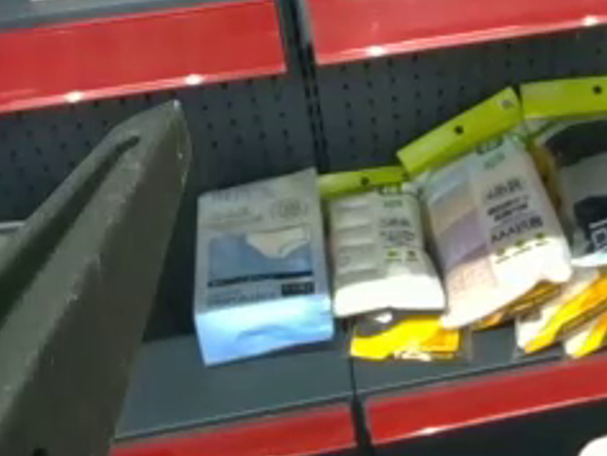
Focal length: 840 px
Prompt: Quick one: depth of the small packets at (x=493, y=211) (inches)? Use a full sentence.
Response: The small packets at (x=493, y=211) has a depth from the camera of 29.6 inches.

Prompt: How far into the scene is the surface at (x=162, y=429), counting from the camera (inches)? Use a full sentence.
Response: The camera sees the surface at (x=162, y=429) at a depth of 29.4 inches.

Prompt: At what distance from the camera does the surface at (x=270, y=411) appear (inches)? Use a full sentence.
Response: The surface at (x=270, y=411) has a depth from the camera of 29.1 inches.

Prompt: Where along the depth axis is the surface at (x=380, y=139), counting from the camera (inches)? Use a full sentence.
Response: The range from the camera to the surface at (x=380, y=139) is 34.2 inches.

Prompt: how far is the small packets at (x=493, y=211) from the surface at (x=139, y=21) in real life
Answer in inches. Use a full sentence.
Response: The segment joining the surface at (x=139, y=21) and the small packets at (x=493, y=211) has a length of 16.4 inches.

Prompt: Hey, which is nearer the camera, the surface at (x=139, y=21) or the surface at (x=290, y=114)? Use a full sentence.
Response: Of the surface at (x=139, y=21) and the surface at (x=290, y=114), the lower depth value goes to the surface at (x=139, y=21).

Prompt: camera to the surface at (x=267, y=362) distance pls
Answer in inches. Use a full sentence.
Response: The camera is separated from the surface at (x=267, y=362) by 30.3 inches.

